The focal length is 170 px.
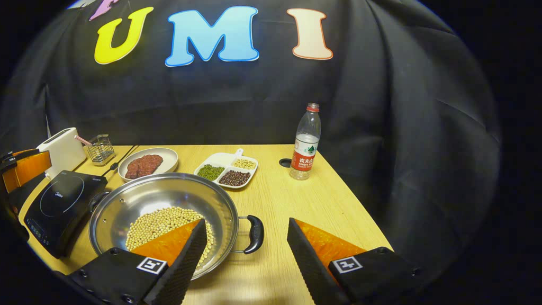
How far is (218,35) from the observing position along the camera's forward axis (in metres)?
0.47

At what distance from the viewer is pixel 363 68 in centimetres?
59.1

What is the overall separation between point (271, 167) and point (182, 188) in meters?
0.28

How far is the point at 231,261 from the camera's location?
0.22 meters

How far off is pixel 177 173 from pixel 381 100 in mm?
854

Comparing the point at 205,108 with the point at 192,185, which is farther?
the point at 205,108

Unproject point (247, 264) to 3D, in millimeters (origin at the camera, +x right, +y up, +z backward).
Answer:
(-31, -207, -221)

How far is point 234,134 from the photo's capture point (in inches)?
26.40

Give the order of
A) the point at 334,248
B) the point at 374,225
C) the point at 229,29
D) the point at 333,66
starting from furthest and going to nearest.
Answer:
the point at 333,66
the point at 229,29
the point at 374,225
the point at 334,248

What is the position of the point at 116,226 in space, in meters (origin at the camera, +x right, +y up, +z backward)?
(-0.283, -0.164, -0.192)

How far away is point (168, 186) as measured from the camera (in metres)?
0.32

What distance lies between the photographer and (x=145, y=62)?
1.497 ft

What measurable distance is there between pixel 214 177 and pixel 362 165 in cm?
69.5

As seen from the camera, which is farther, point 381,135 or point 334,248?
point 381,135

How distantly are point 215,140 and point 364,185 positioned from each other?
2.582ft

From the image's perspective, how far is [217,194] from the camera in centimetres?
29.8

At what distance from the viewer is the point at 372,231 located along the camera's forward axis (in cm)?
28.6

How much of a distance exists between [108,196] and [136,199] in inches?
2.64

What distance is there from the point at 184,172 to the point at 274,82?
48.1cm

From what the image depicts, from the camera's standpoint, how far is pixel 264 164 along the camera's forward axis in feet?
1.79

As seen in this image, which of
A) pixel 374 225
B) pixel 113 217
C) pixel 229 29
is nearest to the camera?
pixel 113 217

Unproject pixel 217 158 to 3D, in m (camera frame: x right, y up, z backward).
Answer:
(-0.172, -0.021, -0.530)

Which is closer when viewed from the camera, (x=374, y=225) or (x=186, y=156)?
(x=374, y=225)
